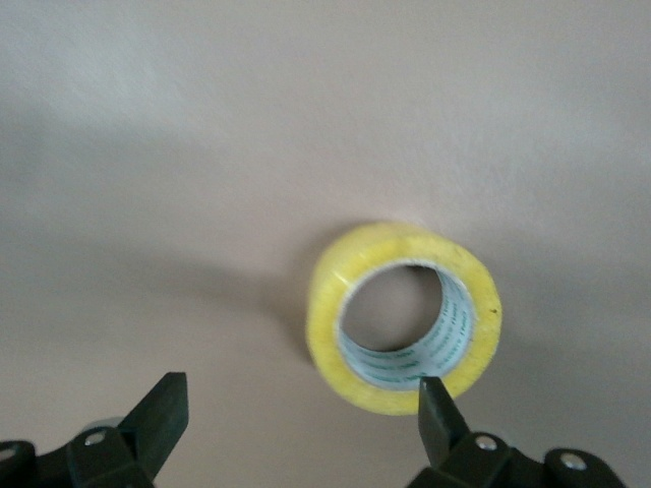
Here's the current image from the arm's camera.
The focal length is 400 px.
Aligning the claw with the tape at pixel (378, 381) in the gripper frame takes 1.6in right and 0.8in down.
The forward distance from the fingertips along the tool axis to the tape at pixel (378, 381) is 2.5in.
